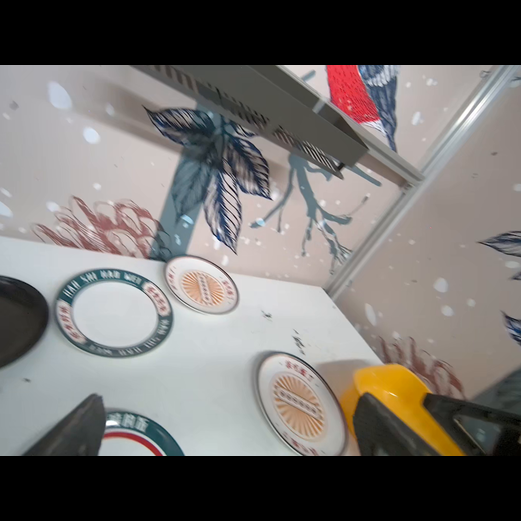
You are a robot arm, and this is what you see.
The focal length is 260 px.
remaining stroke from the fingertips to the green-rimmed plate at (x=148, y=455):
11.0 centimetres.
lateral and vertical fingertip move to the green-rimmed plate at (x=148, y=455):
Left 8.9 centimetres and down 23.5 centimetres.
